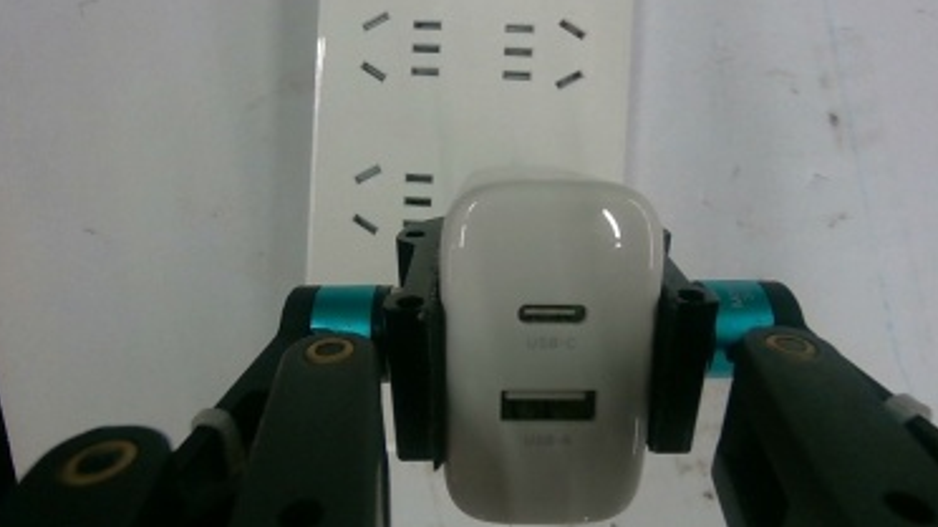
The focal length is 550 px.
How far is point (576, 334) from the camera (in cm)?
8.8
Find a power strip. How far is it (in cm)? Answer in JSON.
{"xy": [475, 109], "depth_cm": 15.0}
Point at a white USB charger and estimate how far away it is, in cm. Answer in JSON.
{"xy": [545, 351], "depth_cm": 8.9}
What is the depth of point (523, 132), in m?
0.150
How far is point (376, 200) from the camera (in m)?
0.152
